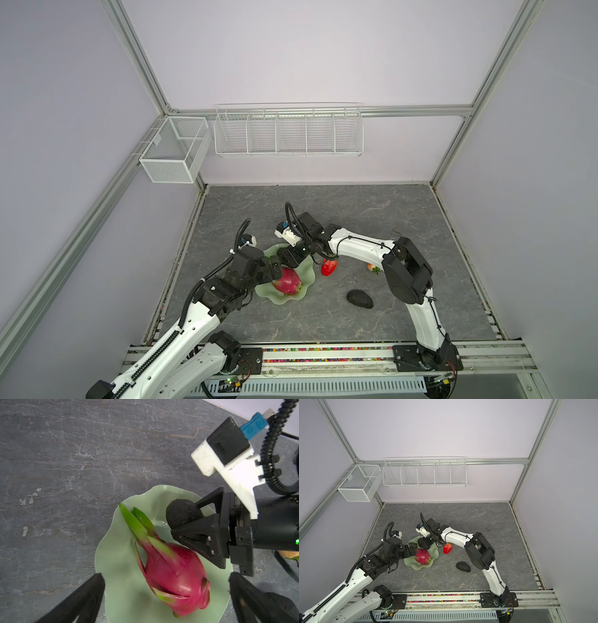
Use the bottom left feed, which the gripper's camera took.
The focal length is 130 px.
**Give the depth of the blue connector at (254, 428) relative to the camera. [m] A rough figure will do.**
About 0.09 m from the camera.

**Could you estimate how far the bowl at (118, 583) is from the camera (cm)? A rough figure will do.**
Depth: 19 cm.

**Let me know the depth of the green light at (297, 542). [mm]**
It's roughly 101 mm from the lens.

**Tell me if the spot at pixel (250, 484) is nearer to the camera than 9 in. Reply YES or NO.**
YES.

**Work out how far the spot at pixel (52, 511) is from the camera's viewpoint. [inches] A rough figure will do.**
I'd say 9 in.

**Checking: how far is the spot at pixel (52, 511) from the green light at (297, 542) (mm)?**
Close to 334 mm.

